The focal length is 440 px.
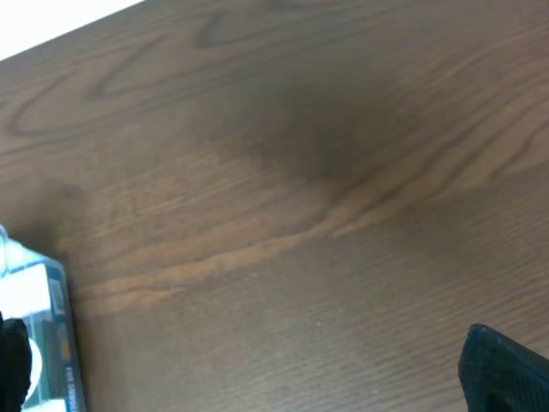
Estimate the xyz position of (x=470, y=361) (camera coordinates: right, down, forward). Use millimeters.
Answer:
(40, 32, 92)

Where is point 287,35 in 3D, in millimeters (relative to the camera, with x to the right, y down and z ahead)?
(14, -183, 466)

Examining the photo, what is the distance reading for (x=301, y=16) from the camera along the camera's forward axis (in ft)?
1.55

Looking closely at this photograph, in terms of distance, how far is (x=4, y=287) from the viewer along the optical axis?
14.68 inches

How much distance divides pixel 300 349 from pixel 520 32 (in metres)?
0.36

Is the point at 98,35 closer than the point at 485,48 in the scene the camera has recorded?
No

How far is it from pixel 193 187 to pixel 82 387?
206 millimetres

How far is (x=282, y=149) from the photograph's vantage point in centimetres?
42.4

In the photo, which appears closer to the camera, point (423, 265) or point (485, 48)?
point (423, 265)

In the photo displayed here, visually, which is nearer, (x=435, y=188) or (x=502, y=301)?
(x=502, y=301)

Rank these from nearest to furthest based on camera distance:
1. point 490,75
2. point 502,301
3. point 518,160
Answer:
1. point 502,301
2. point 518,160
3. point 490,75

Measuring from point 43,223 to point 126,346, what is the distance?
0.524 feet

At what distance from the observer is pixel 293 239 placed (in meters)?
0.39

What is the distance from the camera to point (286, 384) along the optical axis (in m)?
0.36

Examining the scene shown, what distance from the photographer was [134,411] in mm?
363

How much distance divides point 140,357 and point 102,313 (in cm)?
5.6

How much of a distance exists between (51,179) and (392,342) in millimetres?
371

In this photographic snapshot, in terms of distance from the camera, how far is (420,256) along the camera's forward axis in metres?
0.38

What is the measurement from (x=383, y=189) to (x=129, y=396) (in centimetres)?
28.6

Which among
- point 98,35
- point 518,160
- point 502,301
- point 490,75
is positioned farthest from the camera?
point 98,35

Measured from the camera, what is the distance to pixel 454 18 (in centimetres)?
44.6

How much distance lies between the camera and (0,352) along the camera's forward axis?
0.270ft

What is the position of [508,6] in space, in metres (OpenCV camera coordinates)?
(0.231, -0.199, 0.442)
